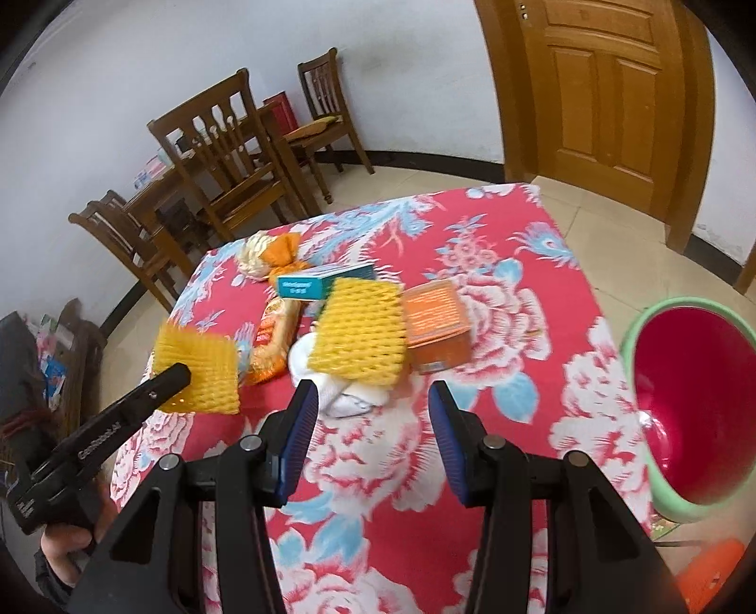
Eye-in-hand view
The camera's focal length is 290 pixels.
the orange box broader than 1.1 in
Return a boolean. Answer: True
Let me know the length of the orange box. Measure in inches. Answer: 2.6 in
